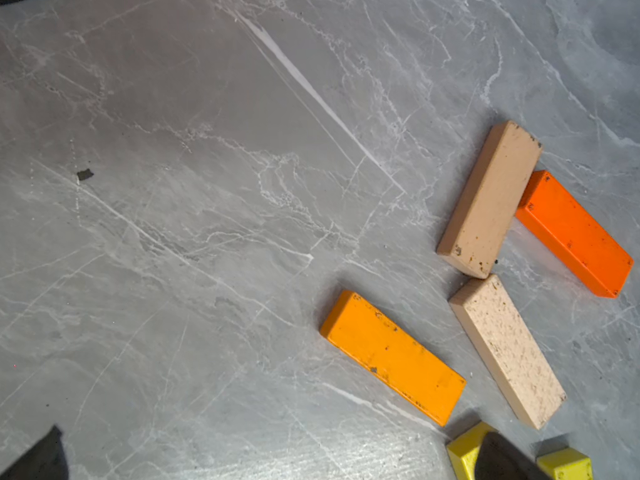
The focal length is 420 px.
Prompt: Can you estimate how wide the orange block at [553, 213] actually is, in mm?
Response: Approximately 33 mm.

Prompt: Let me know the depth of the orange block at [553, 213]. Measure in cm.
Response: Approximately 25.9 cm.

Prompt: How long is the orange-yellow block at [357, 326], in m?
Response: Approximately 0.089 m.

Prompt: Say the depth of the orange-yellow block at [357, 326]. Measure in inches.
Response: Approximately 8.8 in.

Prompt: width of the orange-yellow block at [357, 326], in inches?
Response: Approximately 1.1 in.

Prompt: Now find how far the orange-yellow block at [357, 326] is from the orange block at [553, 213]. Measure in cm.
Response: Approximately 14.4 cm.

